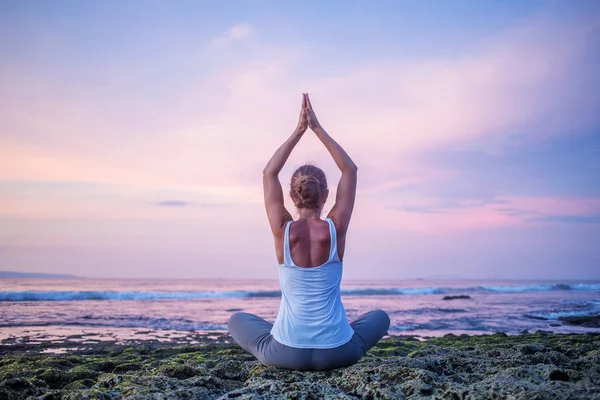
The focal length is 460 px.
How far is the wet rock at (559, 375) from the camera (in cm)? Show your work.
Edges: (548, 375), (569, 376)
True span: about 14.9 cm
Span in the image = sqrt((569 - 548)^2 + (376 - 375)^2) = 21 px
Distance = focal length * true span / span in the image = 460 * 14.9 / 21 = 326.4 cm
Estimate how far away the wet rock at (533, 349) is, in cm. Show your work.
Edges: (520, 349), (543, 349)
True span: about 25.7 cm
Span in the image = 543 - 520 = 23 px
Distance = focal length * true span / span in the image = 460 * 25.7 / 23 = 514.0 cm
